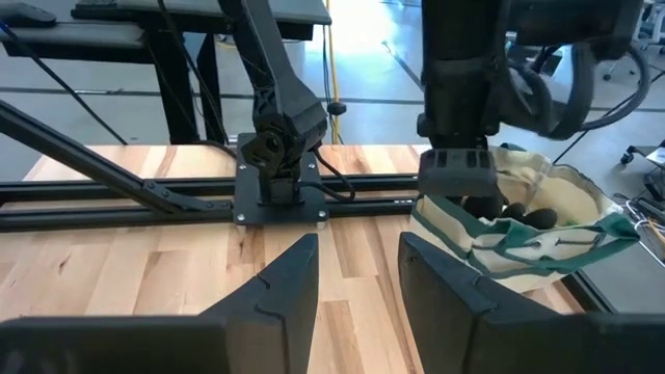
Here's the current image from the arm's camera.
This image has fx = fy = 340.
how far ahead along the gripper direction is the bag at (521, 255)
(A) 17.9 centimeters (B) 9.3 centimeters

(A)

How far apart sideways are the gripper tips and the bag at (521, 255), and in what direction?
(A) 16.9 centimeters to the left (B) 16.9 centimeters to the right

(B)

